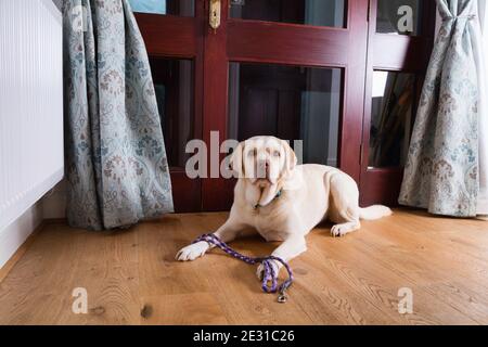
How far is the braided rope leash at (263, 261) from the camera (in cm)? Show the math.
Endpoints: (197, 238), (286, 300)
Physical size ≈ 32.1 cm
Size in pixels = √((286 - 197)² + (300 - 238)²) = 108 px
Focal length ≈ 390 px
Depth = focal length · physical size / size in pixels = 390 · 32.1 / 108 = 115.9 cm
